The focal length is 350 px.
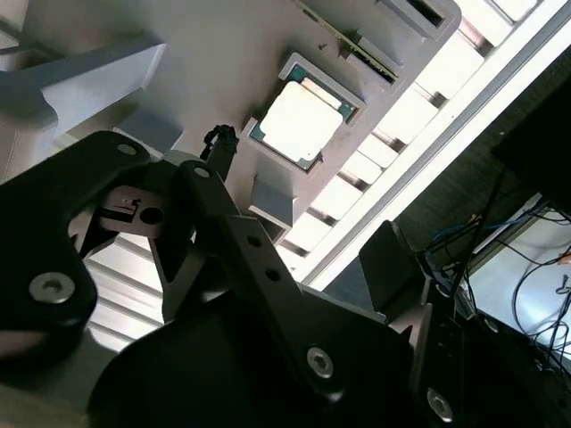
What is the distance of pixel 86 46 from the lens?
0.219 m

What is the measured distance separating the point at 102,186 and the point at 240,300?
0.044 metres

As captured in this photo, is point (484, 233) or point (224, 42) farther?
point (484, 233)

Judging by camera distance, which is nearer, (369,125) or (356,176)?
(369,125)

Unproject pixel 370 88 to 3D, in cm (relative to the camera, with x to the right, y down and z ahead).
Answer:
(5.6, -7.9, 22.8)

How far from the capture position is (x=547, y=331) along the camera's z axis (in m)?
1.408

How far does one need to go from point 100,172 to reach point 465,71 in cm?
23.1

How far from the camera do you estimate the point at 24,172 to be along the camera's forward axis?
0.079 metres

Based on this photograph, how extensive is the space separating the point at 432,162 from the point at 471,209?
1.149 meters

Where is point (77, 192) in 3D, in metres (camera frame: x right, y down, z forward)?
(-0.047, -0.004, 0.080)

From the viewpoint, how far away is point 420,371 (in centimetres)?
7.5

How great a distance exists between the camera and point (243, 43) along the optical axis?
216mm

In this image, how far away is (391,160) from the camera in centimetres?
26.3

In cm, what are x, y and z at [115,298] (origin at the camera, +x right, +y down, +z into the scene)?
(-16.4, 8.5, 34.1)

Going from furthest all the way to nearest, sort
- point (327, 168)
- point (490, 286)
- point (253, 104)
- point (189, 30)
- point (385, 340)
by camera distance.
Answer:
1. point (490, 286)
2. point (327, 168)
3. point (253, 104)
4. point (189, 30)
5. point (385, 340)

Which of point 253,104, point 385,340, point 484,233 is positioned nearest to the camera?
point 385,340

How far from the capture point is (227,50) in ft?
0.716

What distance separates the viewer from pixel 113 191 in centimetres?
9.3

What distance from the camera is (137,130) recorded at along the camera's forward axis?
215 mm

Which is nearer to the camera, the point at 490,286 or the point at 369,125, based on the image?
the point at 369,125

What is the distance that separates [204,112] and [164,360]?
0.204 meters

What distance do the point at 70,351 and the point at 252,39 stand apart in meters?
0.202

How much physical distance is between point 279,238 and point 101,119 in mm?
149
